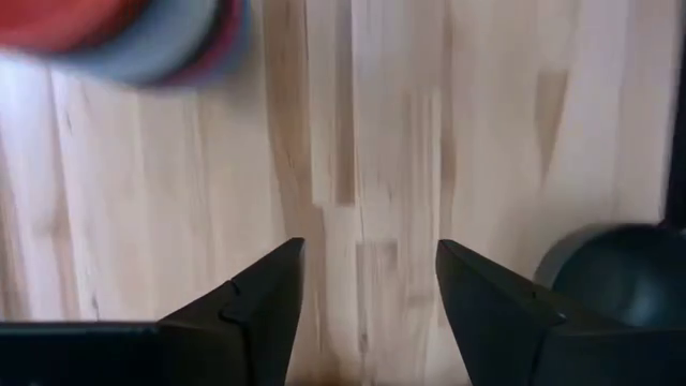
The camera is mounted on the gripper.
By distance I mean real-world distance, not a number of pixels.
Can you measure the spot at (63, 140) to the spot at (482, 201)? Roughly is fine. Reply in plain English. Around 45 cm.
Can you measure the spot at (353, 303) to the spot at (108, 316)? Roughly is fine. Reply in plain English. Around 28 cm.
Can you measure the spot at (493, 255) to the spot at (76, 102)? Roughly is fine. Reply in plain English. Around 47 cm.
